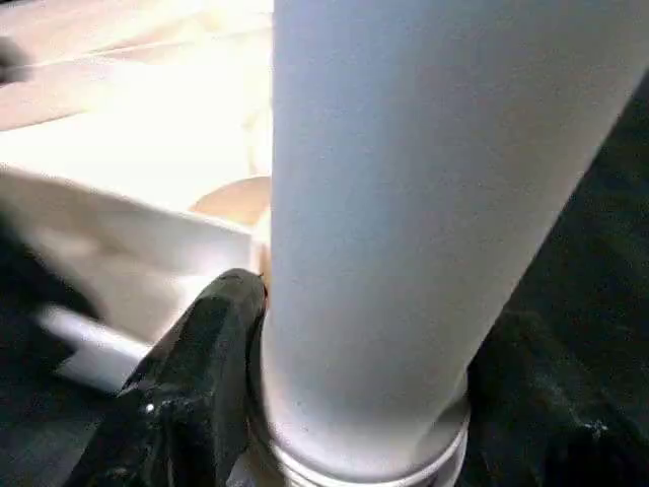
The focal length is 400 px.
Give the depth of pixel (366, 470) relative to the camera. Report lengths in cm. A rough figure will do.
roughly 8 cm
